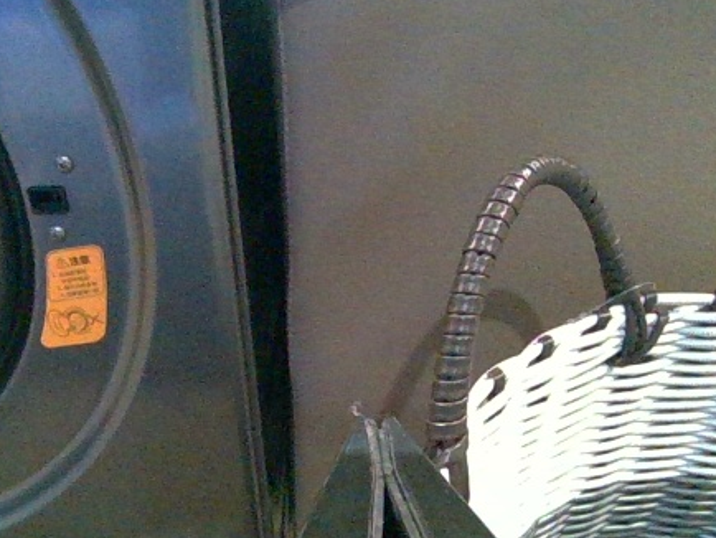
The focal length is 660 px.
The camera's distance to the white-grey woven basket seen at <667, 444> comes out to 35.1 cm.
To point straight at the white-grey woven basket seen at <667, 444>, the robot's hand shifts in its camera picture down.
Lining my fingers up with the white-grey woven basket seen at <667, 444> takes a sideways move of 18.7 cm right.
